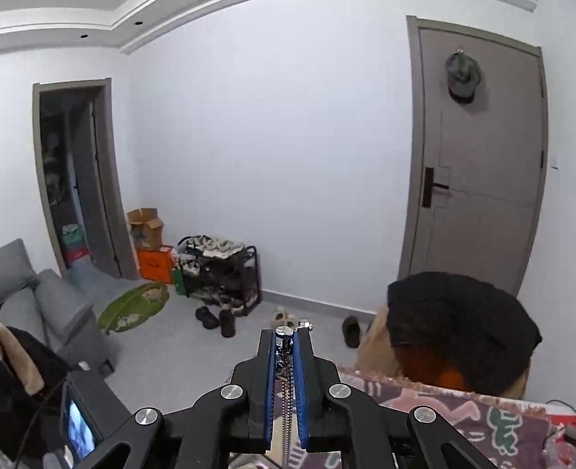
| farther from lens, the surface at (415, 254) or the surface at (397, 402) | surface at (415, 254) |
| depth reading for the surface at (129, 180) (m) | 2.3 |
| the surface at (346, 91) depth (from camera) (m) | 1.5 |
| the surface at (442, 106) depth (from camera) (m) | 1.3 |
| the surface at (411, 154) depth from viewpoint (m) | 1.4 |
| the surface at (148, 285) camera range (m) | 2.4 |
